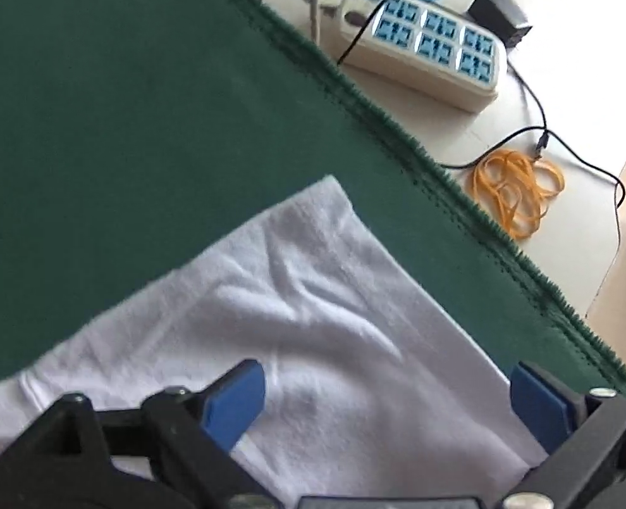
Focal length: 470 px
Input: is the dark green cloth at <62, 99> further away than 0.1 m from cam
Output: yes
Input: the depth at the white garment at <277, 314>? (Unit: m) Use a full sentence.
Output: In this image, the depth of the white garment at <277, 314> is roughly 0.184 m.
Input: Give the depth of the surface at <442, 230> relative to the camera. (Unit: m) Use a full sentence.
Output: The camera sees the surface at <442, 230> at a depth of 0.224 m.
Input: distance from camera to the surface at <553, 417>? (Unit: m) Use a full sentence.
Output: Relative to the camera, the surface at <553, 417> sits at a depth of 0.103 m.
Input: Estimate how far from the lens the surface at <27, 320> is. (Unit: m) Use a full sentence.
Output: The camera is separated from the surface at <27, 320> by 0.175 m.
